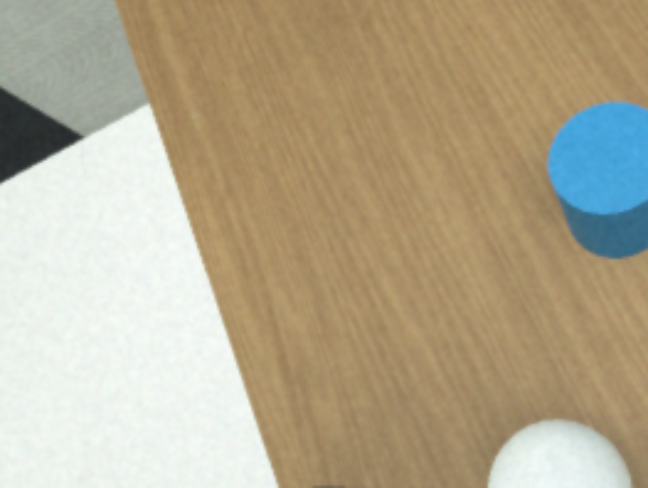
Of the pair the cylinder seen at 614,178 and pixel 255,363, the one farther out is pixel 255,363.
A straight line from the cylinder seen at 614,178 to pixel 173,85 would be 21 cm long.
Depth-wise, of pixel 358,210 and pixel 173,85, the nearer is pixel 358,210.
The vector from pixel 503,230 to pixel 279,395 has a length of 10 cm.
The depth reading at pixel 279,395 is 24 cm.
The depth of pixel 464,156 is 24 cm.
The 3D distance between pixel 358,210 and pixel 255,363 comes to 7 cm.
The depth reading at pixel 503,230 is 22 cm.
